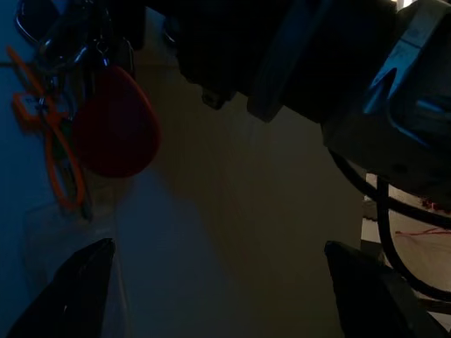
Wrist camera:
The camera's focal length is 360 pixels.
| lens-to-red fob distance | 15.1 centimetres |
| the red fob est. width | 3.6 centimetres |
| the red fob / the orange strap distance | 3.1 centimetres |
